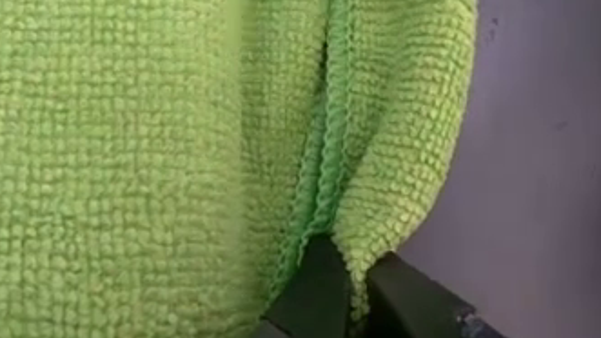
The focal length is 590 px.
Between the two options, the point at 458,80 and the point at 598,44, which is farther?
the point at 598,44

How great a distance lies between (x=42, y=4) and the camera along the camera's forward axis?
0.327 ft

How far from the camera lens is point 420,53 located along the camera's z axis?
11.1 centimetres

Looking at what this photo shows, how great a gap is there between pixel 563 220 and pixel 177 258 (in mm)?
97

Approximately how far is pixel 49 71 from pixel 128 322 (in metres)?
0.044

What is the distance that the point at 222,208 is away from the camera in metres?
0.107

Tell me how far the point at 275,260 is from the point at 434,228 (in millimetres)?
35

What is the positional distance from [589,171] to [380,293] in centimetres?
9.6

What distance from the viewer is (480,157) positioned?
132 millimetres

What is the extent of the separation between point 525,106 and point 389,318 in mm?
85

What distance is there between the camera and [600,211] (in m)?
0.154

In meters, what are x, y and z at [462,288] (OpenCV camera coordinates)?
(0.034, 0.025, 0.124)

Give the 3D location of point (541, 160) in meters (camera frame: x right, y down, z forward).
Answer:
(0.058, -0.002, 0.143)

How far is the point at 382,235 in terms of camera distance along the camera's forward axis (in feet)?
0.327

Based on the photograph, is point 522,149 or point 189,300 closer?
point 189,300

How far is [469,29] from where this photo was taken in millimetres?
112

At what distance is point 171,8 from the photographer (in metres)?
0.108

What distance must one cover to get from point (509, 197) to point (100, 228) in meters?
0.090

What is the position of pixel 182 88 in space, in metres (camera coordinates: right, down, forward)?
(-0.021, -0.015, 0.107)

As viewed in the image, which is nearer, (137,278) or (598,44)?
(137,278)

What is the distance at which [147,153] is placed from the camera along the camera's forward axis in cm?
10.1
